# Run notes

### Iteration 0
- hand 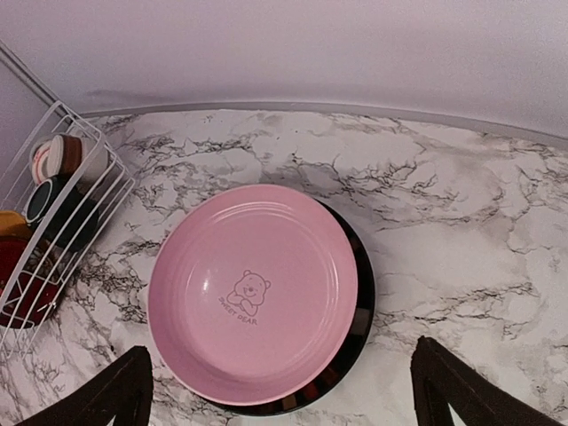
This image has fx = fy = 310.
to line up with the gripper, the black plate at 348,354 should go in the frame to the left.
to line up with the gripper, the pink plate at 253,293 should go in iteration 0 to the right.

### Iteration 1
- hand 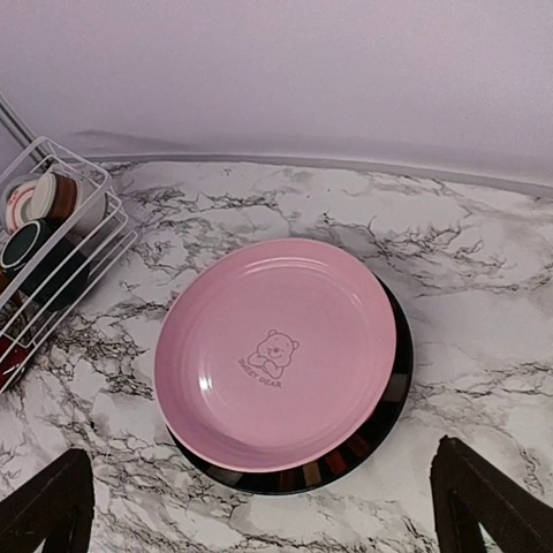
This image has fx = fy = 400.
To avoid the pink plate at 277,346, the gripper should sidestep left.
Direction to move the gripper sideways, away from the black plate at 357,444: left.
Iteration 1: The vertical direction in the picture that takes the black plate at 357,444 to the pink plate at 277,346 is up.
